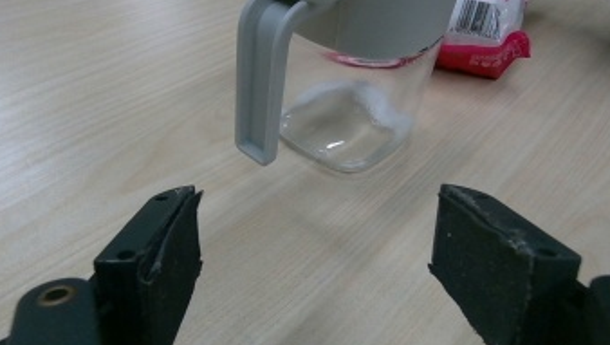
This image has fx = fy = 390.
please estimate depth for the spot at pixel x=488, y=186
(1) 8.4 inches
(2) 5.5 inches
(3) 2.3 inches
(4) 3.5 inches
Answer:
(1)
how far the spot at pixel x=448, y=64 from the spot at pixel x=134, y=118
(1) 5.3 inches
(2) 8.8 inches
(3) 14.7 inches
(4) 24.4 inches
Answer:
(2)
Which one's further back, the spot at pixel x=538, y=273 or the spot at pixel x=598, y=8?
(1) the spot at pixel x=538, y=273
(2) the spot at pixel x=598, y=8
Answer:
(2)
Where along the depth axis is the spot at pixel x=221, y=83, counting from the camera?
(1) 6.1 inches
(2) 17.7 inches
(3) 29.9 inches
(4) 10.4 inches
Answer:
(4)
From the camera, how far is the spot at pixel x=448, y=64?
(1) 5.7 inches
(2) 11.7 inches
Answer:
(2)
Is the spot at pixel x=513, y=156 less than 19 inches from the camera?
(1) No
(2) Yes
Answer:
(2)
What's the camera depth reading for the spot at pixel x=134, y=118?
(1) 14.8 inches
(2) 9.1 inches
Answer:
(2)
